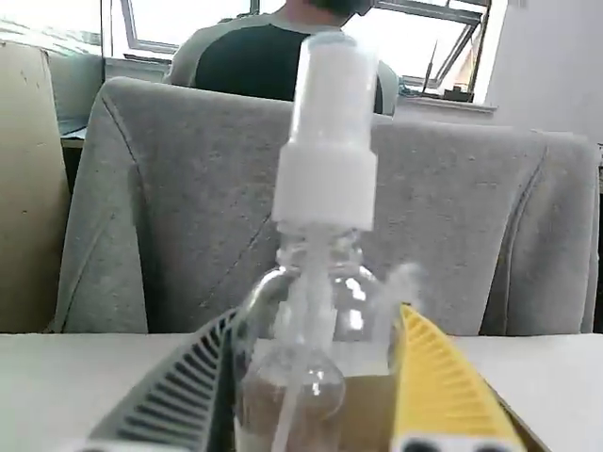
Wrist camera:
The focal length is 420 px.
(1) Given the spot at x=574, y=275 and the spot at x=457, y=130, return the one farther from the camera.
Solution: spot at x=574, y=275
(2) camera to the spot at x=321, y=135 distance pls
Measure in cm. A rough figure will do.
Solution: 10
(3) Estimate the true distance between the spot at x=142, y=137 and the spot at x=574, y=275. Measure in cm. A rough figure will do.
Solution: 41
